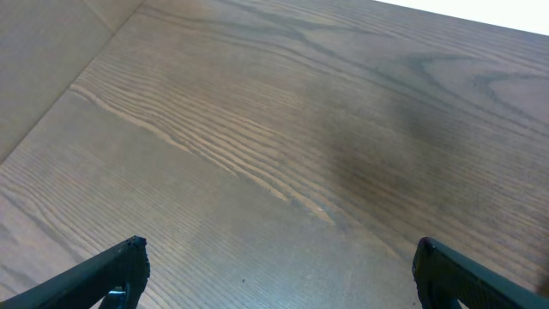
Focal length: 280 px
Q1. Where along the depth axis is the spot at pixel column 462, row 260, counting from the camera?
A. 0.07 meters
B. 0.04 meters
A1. A

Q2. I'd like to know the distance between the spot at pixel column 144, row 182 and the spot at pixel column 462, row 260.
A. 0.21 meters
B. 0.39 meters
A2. B

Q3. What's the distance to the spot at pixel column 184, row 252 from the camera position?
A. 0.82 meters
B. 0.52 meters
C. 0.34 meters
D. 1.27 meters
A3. C

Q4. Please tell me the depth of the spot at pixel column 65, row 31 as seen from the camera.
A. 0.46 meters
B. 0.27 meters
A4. A

